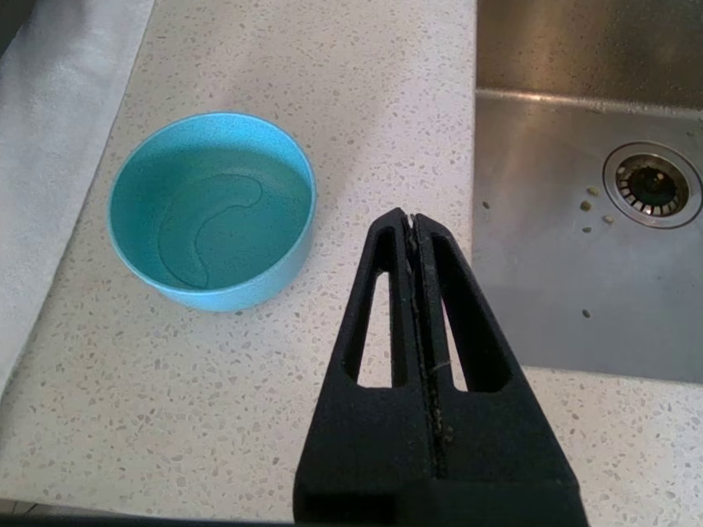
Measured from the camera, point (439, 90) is 38.9 centimetres away.
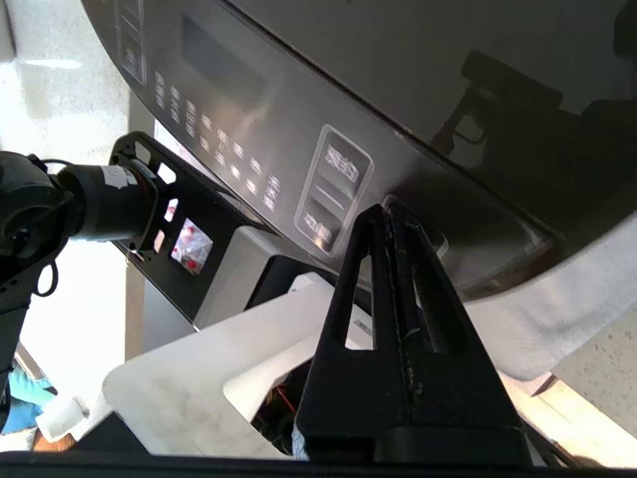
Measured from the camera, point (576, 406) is 32.8 centimetres away.
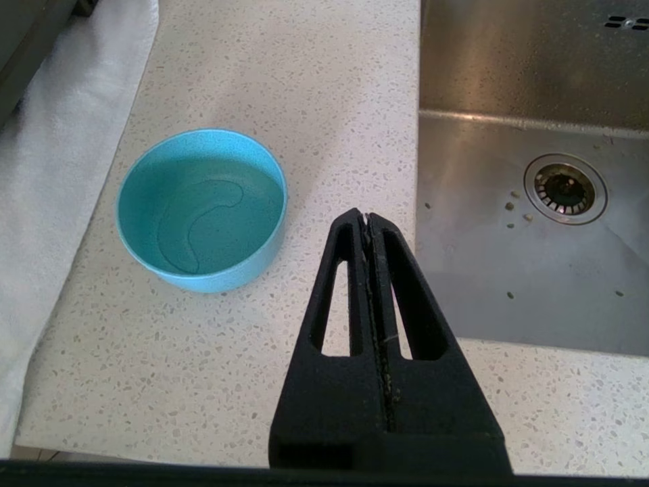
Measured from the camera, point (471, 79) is 61.8 centimetres away.
